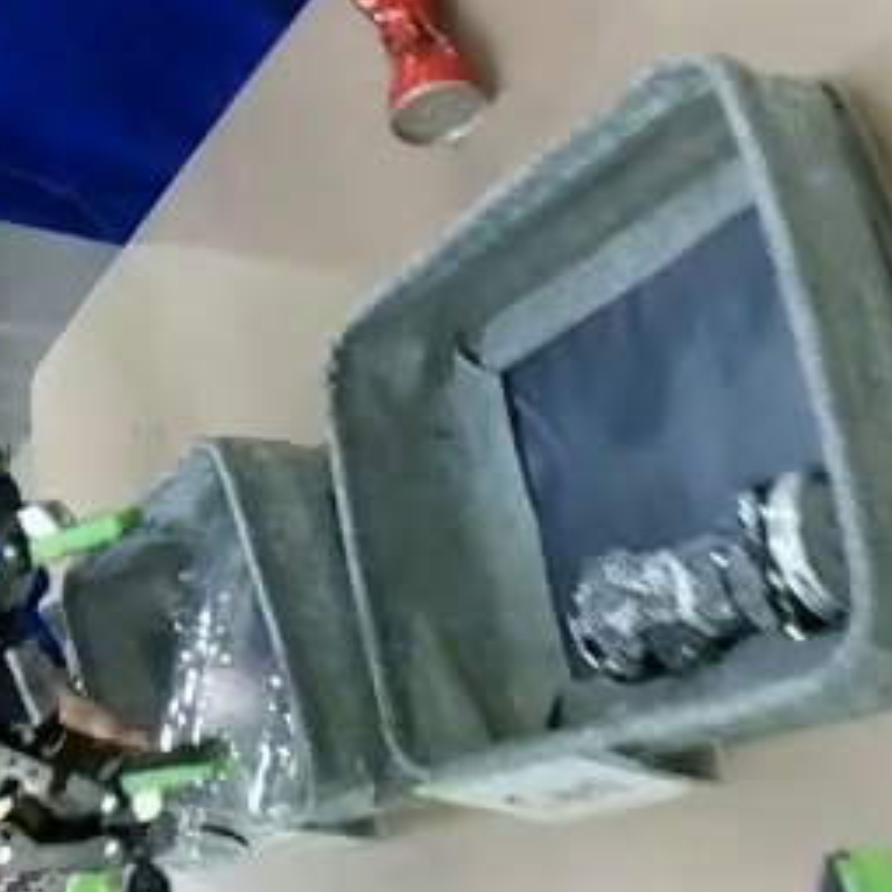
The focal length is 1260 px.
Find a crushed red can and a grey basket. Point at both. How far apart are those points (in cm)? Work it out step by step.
Crushed red can: pixel (439, 99), depth ≈ 62.6 cm
Grey basket: pixel (463, 711), depth ≈ 59.2 cm
Gap in the image plane ≈ 30.8 cm
Depth gap = 62.6 − 59.2 = 3.4 cm
Total distance = √(gap in the image plane² + depth gap²) = √(30.8² + 3.4²) = 31.0 cm
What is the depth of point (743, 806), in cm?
51.7
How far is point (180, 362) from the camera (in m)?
0.99
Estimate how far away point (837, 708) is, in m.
0.43
